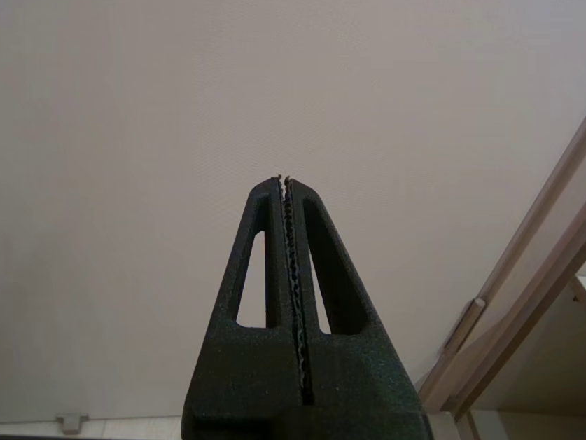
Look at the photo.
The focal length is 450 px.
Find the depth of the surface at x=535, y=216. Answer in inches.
22.5 in
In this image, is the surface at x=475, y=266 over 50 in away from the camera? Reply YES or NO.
NO
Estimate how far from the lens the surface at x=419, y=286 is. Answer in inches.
25.3 in
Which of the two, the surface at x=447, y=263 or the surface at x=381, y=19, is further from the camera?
The surface at x=447, y=263
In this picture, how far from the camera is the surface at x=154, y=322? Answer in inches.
25.0 in
